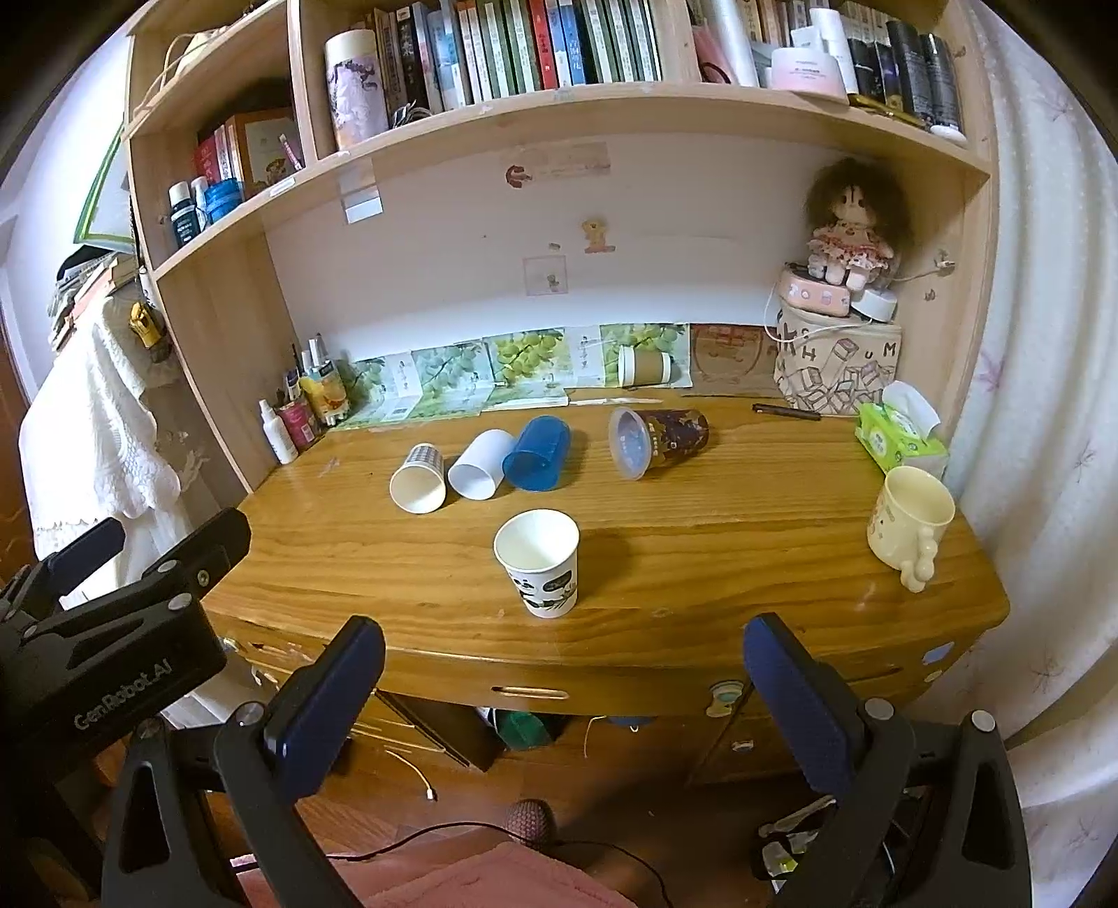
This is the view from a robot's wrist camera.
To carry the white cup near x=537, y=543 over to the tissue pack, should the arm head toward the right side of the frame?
Yes.
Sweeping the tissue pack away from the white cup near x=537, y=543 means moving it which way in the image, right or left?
Right.
